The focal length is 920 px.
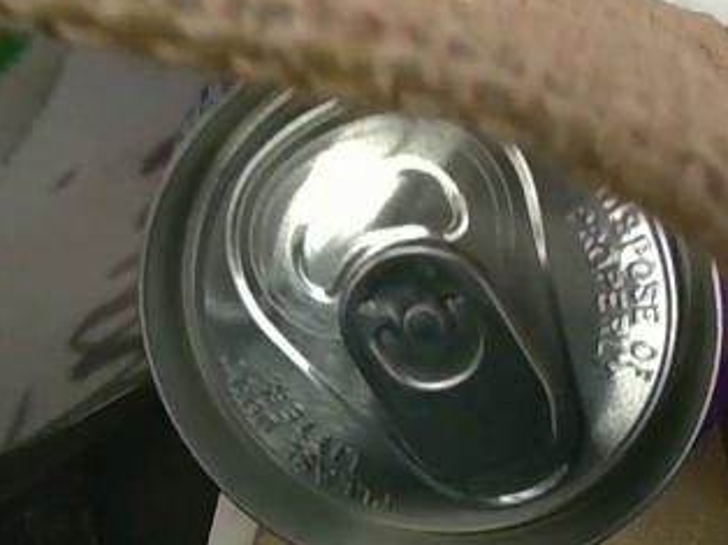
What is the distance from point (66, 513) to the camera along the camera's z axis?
3.89 inches

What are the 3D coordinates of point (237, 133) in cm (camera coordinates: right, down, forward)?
(-1.4, -1.5, 10.4)

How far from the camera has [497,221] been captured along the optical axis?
99mm

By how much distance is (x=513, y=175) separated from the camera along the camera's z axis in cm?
9.8

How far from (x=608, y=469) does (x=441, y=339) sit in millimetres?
24

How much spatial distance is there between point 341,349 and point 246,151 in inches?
0.95

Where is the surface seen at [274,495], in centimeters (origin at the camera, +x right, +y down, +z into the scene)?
(-1.0, 2.5, 10.8)

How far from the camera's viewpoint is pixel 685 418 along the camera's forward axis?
9.8 centimetres

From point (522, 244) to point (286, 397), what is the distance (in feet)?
0.10

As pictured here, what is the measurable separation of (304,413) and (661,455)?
0.133 ft

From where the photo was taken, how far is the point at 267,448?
0.354 feet

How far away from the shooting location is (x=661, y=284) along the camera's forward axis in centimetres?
9.6

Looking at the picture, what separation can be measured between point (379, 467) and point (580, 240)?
34 millimetres

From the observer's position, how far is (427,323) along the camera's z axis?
0.10 m

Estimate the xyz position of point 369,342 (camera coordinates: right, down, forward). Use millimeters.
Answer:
(1, 8, 103)

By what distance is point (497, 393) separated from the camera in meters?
0.10

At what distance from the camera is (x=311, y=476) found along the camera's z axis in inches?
4.21
